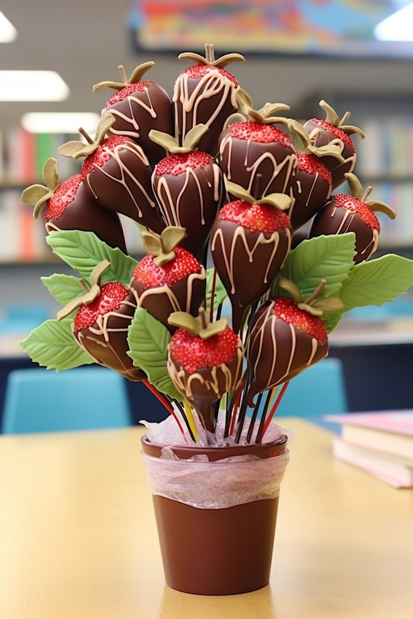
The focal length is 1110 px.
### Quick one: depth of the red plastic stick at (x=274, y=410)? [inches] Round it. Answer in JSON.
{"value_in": 28}

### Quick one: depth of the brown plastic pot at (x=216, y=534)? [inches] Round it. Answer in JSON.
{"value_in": 27}

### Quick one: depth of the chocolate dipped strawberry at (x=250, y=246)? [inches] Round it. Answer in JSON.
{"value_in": 25}

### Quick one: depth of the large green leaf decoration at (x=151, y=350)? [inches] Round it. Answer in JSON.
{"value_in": 26}

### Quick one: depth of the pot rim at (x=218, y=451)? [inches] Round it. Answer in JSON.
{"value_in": 27}

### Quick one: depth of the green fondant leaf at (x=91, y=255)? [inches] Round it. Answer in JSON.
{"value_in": 27}

